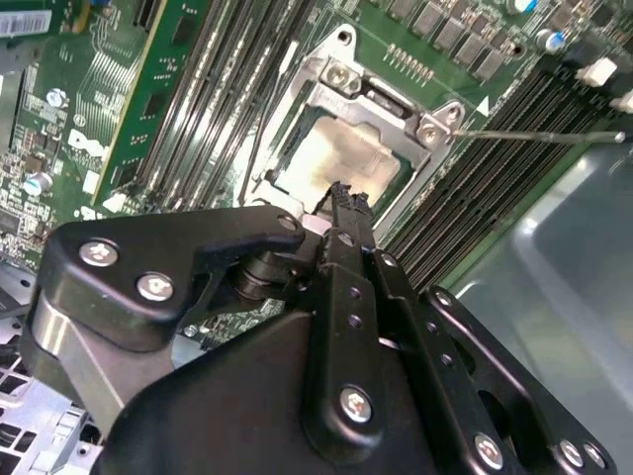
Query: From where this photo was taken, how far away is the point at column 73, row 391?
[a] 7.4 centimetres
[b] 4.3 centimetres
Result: a
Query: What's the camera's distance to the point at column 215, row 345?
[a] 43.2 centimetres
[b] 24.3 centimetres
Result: b
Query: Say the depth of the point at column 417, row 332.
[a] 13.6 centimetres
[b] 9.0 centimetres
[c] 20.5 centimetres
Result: b
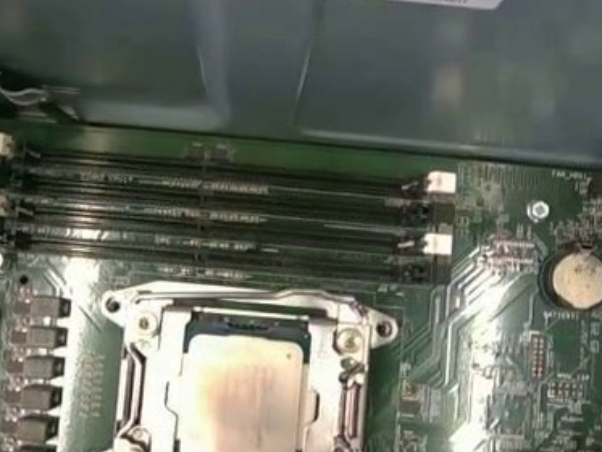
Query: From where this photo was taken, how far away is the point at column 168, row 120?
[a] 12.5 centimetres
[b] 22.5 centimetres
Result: b
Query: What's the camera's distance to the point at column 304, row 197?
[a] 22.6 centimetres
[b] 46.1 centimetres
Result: a
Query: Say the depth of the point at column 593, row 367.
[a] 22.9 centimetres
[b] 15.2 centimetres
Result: a
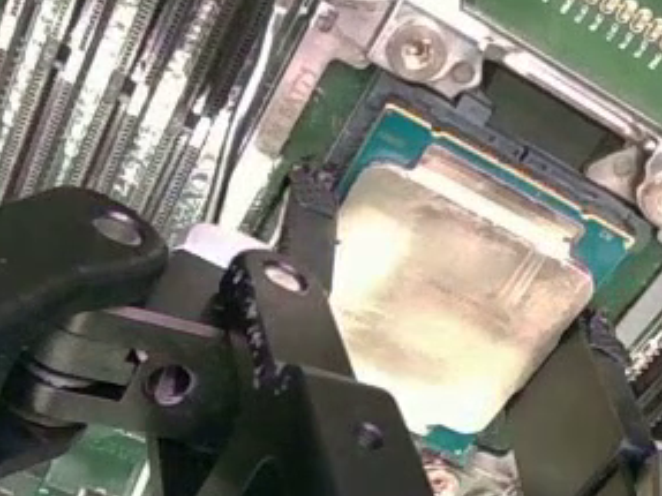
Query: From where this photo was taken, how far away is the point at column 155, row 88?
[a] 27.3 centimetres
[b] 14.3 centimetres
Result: b
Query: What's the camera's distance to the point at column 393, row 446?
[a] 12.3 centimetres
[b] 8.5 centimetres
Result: b
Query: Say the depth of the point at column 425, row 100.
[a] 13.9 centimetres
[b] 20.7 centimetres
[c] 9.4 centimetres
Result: a
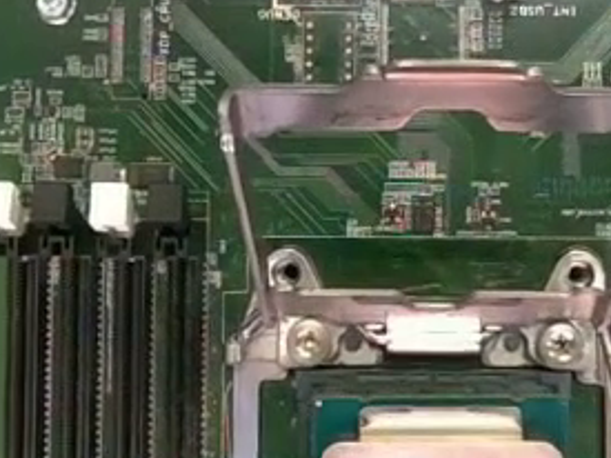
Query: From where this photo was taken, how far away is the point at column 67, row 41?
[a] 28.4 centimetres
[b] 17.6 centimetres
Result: b
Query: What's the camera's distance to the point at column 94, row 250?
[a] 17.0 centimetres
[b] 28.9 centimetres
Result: a
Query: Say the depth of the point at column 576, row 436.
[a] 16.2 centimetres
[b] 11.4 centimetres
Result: a
